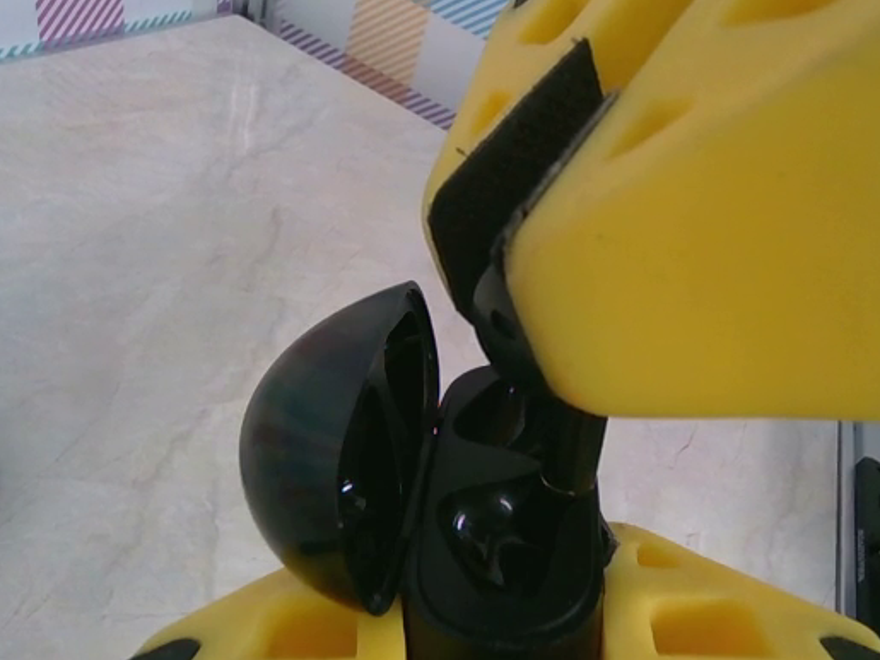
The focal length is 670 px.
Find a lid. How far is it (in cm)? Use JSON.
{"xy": [339, 418], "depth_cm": 6.4}
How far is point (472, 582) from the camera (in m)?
0.064
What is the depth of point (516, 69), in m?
0.067
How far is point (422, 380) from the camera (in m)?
0.088
